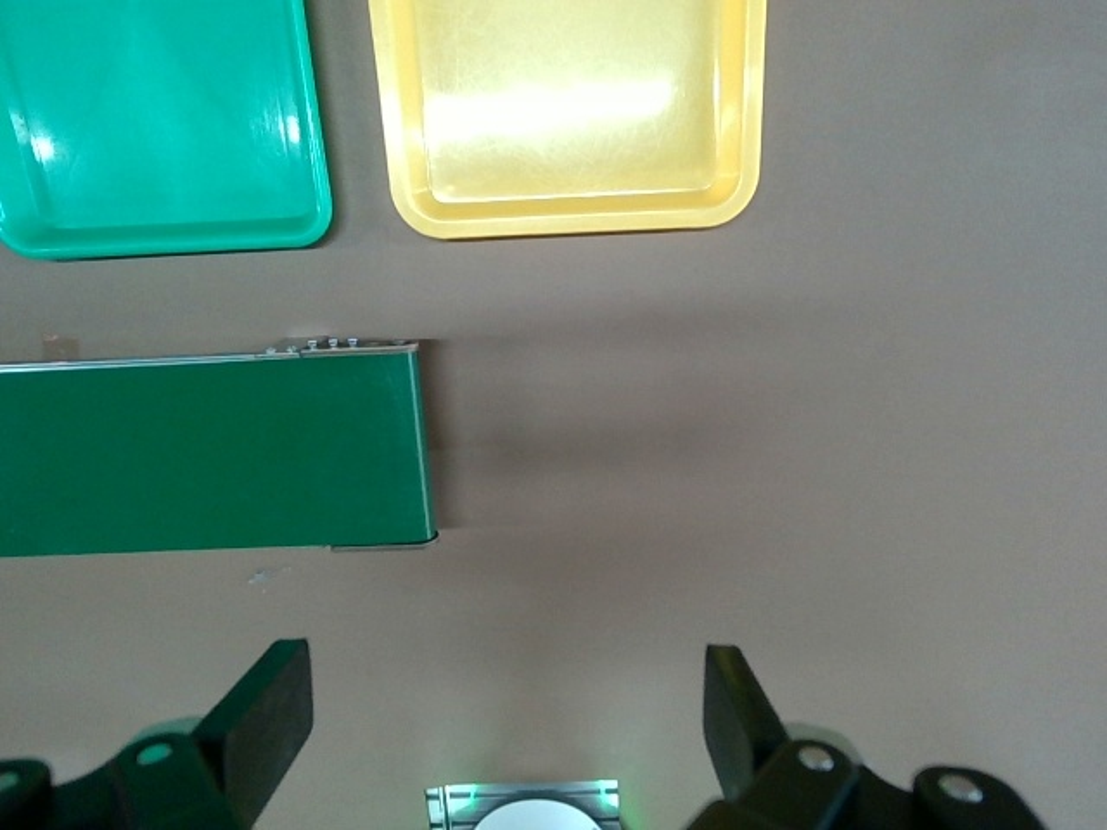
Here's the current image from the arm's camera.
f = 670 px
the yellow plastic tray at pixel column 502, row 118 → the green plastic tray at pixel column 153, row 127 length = 10.2 inches.
